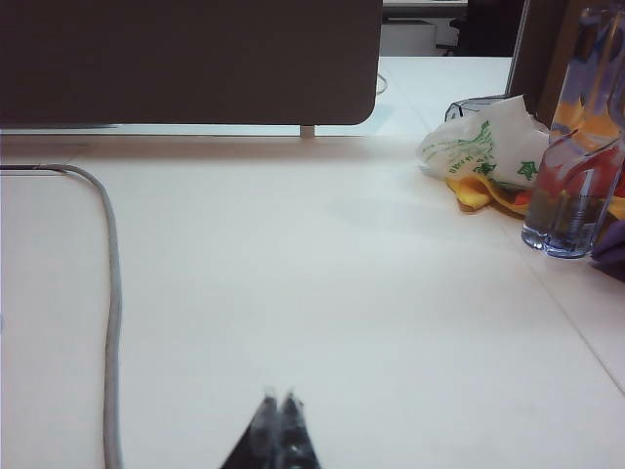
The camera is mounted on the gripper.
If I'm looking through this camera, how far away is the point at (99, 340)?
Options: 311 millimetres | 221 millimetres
311 millimetres
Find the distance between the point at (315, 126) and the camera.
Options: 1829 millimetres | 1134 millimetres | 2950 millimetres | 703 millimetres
703 millimetres
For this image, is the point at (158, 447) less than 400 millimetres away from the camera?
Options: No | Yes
Yes
